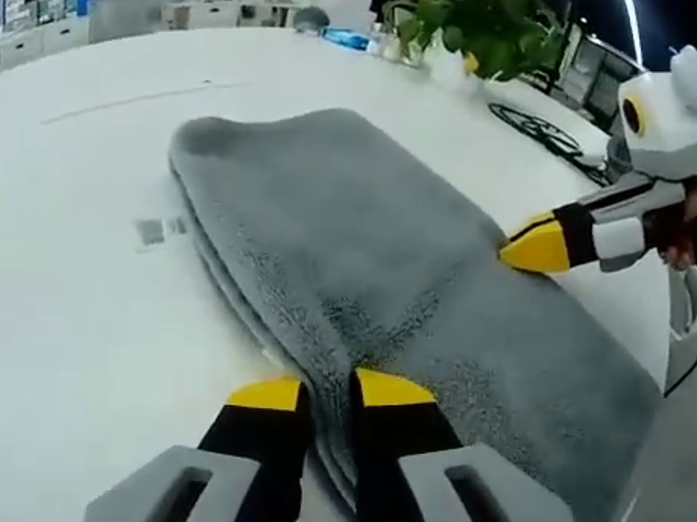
How far away does the spot at pixel (442, 284) sit from the point where this was shot?
A: 7 centimeters
B: 16 centimeters
C: 10 centimeters
D: 4 centimeters
B
Which is nearer to the camera, would you say: the spot at pixel (363, 292) or the spot at pixel (301, 395)?
A: the spot at pixel (301, 395)
B: the spot at pixel (363, 292)
A
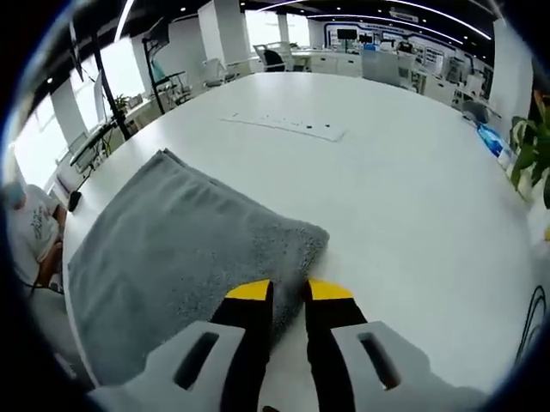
How far away does the spot at pixel (243, 57) sit from the point where this was shot?
A: 334 centimeters
B: 171 centimeters
A
Which is nearer to the camera, would you say: the spot at pixel (174, 112) or the spot at pixel (374, 266)?
A: the spot at pixel (374, 266)
B: the spot at pixel (174, 112)
A
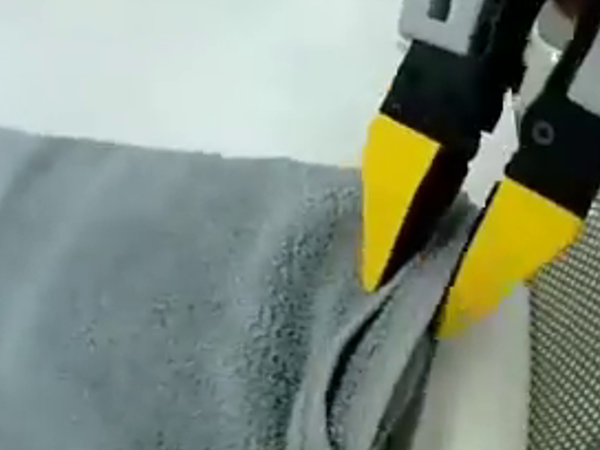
How far away does the spot at pixel (106, 254) sit from the point where this was shot?
A: 16 centimeters
B: 8 centimeters
A
Which is nearer to the camera, would you say: the spot at pixel (556, 71) or the spot at pixel (241, 234)?
A: the spot at pixel (241, 234)
B: the spot at pixel (556, 71)
B
